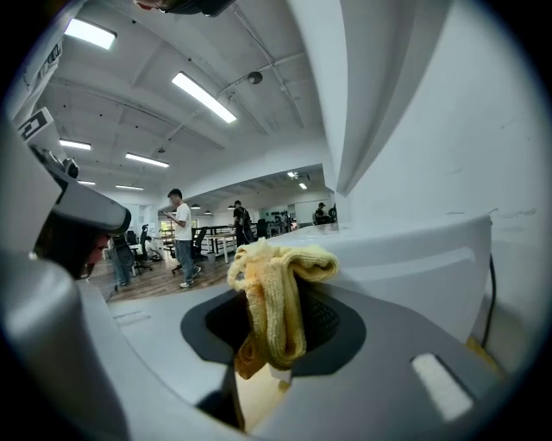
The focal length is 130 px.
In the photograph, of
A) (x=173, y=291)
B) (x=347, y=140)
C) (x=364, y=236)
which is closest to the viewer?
(x=364, y=236)

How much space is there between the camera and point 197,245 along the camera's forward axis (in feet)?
10.784

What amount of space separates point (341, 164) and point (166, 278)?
3.592 metres

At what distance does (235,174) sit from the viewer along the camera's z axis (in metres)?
3.306

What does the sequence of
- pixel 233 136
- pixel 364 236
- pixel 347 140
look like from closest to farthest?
1. pixel 364 236
2. pixel 347 140
3. pixel 233 136

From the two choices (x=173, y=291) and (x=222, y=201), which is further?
(x=222, y=201)

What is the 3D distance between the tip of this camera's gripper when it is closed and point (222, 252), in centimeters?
442.0

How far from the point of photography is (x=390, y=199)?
0.554 meters

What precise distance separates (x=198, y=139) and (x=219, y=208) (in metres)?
2.562

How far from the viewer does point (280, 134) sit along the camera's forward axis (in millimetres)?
2767

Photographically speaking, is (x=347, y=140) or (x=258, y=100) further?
(x=258, y=100)

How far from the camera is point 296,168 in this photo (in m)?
2.699

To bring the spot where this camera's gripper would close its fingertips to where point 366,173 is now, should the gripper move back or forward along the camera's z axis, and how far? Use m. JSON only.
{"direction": "forward", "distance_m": 0.748}

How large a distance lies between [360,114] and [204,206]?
539.4 cm

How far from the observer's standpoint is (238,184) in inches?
134.75

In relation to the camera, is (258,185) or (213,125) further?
(258,185)

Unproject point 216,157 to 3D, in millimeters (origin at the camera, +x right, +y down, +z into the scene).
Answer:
(-1834, -1804, 3500)

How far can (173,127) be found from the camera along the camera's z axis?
2.188m

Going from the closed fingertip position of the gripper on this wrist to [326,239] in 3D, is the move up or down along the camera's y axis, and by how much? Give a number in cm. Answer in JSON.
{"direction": "up", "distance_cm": 3.1}

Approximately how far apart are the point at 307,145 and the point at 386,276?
117.66 inches

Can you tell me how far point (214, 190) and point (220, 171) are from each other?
2.023 feet

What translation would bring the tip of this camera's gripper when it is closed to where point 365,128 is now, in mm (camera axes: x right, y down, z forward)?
(506, -555, 462)

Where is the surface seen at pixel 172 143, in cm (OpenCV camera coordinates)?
(-282.2, -200.2, 268.3)

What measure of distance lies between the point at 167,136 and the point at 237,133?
178.9 cm

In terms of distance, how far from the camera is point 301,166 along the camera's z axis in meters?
2.649

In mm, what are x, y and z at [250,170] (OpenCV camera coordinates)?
(-668, -1163, 3134)

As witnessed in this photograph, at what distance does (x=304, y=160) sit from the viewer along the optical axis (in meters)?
2.605
